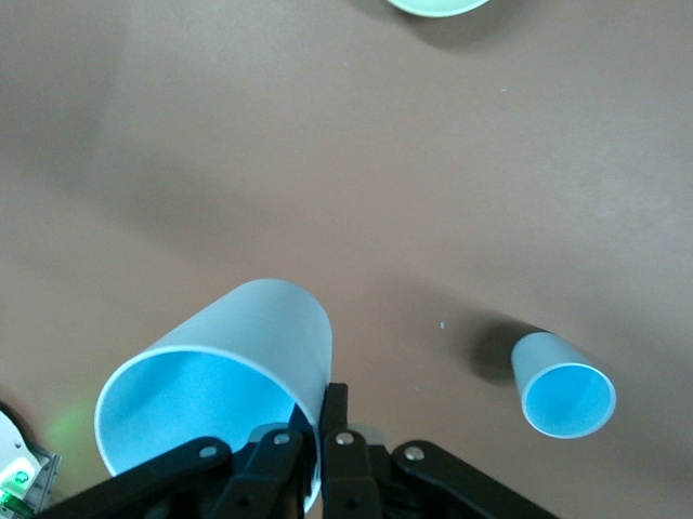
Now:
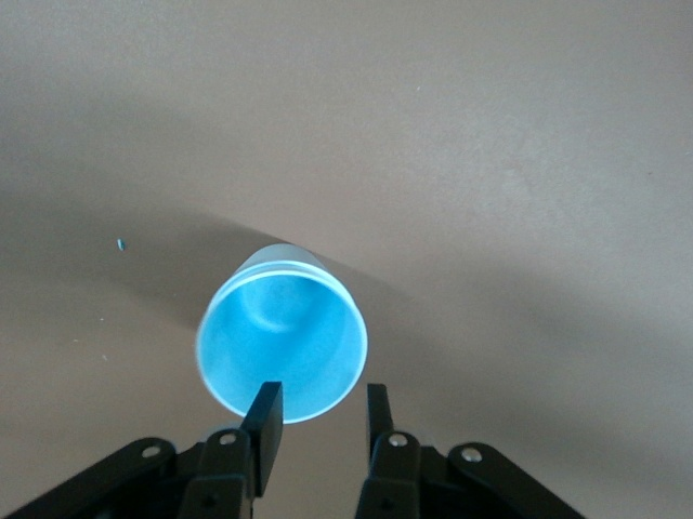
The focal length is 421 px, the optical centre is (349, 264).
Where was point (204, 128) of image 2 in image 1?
[507, 263]
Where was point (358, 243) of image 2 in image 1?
[593, 336]
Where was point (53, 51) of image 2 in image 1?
[431, 220]
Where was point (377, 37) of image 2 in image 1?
[629, 215]
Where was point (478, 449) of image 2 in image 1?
on the gripper
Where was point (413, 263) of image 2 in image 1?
[629, 351]
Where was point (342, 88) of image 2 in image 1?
[600, 244]
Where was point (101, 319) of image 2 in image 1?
[420, 365]
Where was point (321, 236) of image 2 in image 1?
[568, 329]
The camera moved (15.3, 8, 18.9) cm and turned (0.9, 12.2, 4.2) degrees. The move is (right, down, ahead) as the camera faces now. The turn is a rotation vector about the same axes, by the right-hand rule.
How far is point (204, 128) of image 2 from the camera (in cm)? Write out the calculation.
Match in image 1: (507, 263)
Lens distortion: small
Without the rotation = (507, 263) rotated by (-0.9, -12.2, -4.2) degrees = (411, 262)
Disparity in x = 411 − 204 = 207 px
Pixels from centre = 411 − 349 = 62 px
Depth = (focal length × move right − pixels from centre × move ahead) ÷ disparity = (421 × 15.3 − 62 × 18.9) ÷ 207 = (6441.3 − 1171.8) ÷ 207 = 5269.5 ÷ 207 = 25.5 cm
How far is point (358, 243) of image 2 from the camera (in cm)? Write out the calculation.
Match in image 1: (593, 336)
Lens distortion: small
Without the rotation = (593, 336) rotated by (-0.9, -12.2, -4.2) degrees = (490, 323)
Disparity in x = 490 − 358 = 132 px
Pixels from centre = 490 − 349 = 141 px
Depth = (focal length × move right − pixels from centre × move ahead) ÷ disparity = (421 × 15.3 − 141 × 18.9) ÷ 132 = (6441.3 − 2664.9) ÷ 132 = 3776.4 ÷ 132 = 28.6 cm
